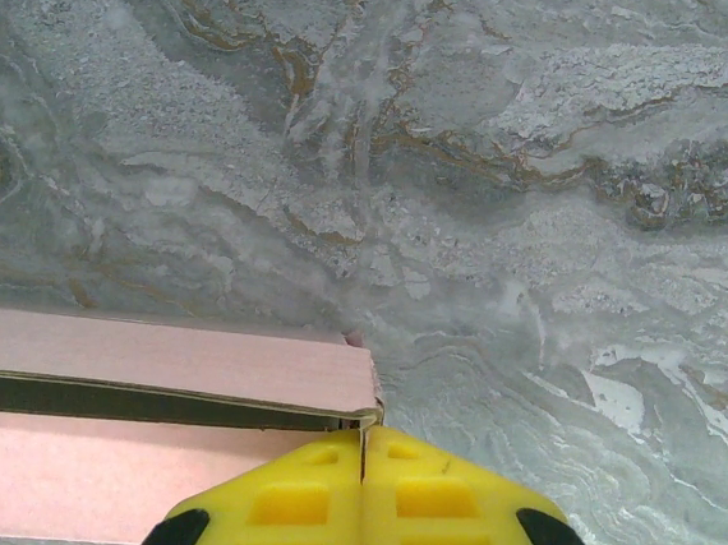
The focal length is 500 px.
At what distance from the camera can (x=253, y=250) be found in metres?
0.235

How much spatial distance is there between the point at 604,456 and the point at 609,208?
11.9 cm

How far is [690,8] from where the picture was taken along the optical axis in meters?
0.262

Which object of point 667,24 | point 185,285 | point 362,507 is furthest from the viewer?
point 667,24

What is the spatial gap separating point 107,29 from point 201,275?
0.132 metres

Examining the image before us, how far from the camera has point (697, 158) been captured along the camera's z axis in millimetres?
253

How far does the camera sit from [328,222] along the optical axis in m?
0.238

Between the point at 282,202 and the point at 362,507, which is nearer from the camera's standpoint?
the point at 362,507

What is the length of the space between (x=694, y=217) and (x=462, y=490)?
242mm

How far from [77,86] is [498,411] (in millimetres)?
255

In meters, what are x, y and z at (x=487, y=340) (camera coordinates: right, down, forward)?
(0.058, 0.032, 0.237)

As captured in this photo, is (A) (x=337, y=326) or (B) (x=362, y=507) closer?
(B) (x=362, y=507)

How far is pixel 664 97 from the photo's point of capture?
0.839ft

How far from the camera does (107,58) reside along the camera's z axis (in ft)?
0.786

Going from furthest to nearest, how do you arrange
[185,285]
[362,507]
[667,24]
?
[667,24] > [185,285] > [362,507]

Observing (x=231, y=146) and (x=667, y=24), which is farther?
(x=667, y=24)

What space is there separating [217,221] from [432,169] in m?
0.106

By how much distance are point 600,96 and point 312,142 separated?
14.9 centimetres

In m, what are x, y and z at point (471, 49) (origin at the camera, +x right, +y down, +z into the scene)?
(0.055, -0.114, 0.252)

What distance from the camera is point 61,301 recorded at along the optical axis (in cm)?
22.7

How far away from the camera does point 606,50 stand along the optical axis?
25.6 cm

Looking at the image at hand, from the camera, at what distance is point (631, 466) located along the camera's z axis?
0.235 meters

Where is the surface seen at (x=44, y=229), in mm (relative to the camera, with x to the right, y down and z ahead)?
(-150, -20, 229)
